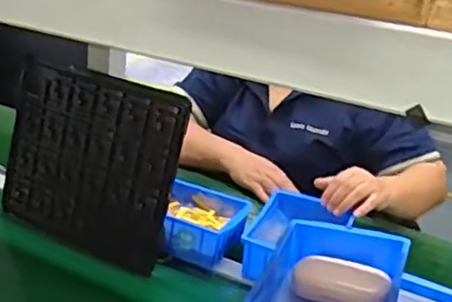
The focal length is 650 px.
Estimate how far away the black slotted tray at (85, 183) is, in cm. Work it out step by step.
Opposite edges: (117, 77), (78, 250)
Physical size ≈ 25.9 cm
Size in the image = √((117 - 78)² + (250 - 77)²) = 177 px
Distance = focal length · physical size / size in the image = 650 · 25.9 / 177 = 95.1 cm
